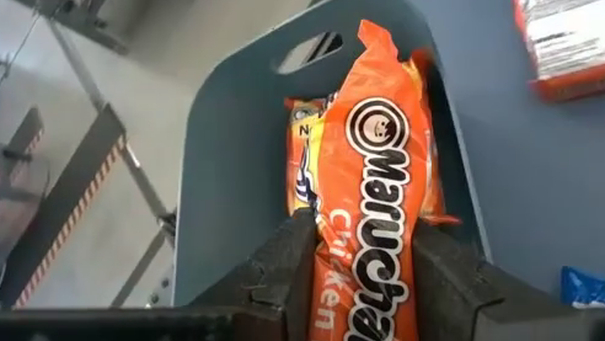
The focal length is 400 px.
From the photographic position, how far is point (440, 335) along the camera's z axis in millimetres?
72

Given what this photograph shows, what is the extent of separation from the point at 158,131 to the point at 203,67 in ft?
1.366

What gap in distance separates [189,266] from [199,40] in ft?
6.831

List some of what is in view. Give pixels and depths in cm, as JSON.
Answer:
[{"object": "grey bin", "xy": [229, 92], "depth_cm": 30.4}, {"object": "orange-red Maruchan packet", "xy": [378, 165], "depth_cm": 9.1}]

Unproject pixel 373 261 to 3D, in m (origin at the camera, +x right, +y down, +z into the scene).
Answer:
(0.015, 0.019, 0.085)

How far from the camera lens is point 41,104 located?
3.229 metres

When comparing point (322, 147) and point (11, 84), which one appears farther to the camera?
point (11, 84)

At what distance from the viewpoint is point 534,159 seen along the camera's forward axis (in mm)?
260

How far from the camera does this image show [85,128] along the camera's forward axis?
264.0 centimetres

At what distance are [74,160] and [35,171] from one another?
0.572m

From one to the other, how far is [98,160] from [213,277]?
7.952ft

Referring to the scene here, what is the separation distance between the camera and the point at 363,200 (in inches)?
3.51

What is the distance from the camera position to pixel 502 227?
0.260 meters

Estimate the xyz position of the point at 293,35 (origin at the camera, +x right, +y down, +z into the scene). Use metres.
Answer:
(-0.006, -0.094, 0.274)

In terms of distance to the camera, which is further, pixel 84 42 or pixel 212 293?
pixel 84 42

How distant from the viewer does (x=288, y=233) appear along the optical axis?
0.089 m

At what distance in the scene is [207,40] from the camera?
2088 mm

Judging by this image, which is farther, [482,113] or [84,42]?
[84,42]
